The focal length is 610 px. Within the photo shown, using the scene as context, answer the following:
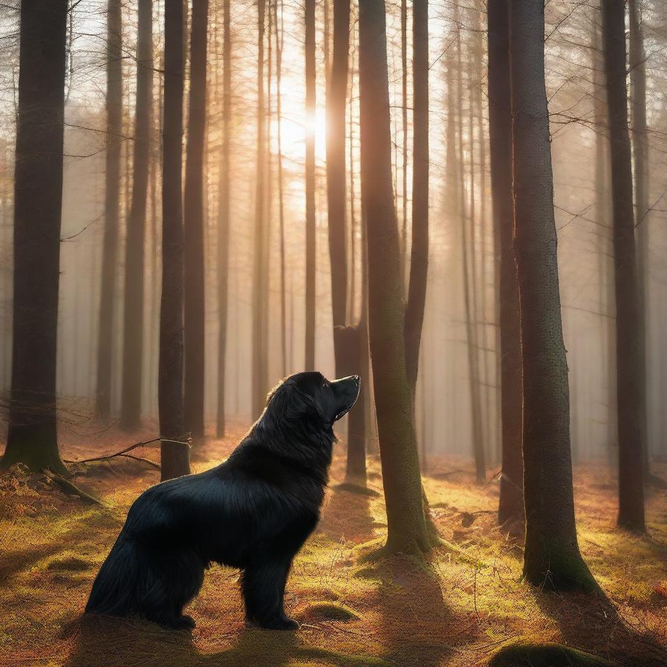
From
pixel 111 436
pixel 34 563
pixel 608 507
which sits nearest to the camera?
pixel 34 563

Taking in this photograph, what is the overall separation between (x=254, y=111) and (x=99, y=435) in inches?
419

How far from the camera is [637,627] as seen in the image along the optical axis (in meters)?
4.83

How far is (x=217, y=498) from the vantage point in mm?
4453

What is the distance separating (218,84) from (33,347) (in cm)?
1203

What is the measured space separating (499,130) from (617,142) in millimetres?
2497

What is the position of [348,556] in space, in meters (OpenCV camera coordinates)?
(0.18, 2.59, 7.13)

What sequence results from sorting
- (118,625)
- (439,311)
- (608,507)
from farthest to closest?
(439,311), (608,507), (118,625)

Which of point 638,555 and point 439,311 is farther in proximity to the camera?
point 439,311

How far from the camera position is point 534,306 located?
6.16 m

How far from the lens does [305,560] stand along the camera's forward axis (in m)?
6.92

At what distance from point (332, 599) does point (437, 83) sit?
17798mm

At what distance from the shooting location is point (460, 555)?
7107 millimetres

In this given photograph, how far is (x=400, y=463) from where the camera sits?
23.0 ft

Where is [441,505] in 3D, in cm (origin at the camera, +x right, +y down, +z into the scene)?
(215, 342, 1221)

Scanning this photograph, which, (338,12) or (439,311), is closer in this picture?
(338,12)

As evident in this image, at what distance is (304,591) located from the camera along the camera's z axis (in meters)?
5.66

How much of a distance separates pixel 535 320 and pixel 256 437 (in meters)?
3.11

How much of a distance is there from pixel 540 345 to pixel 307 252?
9.88m

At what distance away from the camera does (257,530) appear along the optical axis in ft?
14.9

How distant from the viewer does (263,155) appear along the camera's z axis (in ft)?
67.7

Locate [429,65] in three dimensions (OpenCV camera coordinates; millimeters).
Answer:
(1666, -4656, 10592)

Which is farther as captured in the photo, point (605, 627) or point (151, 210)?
point (151, 210)
